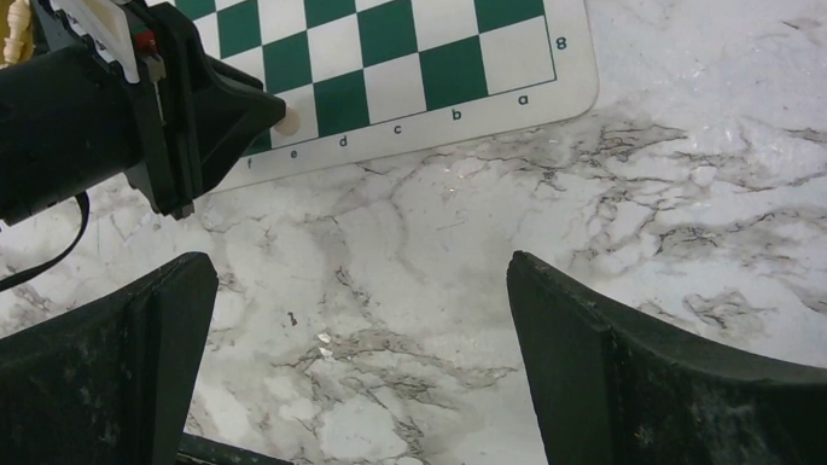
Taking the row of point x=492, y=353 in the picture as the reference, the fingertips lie above it.
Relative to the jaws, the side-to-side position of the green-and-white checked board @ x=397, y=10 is 1.8 cm right.
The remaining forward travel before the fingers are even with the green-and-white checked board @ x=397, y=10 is 21.2 cm.
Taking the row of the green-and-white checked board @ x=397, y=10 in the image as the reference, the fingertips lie below it.
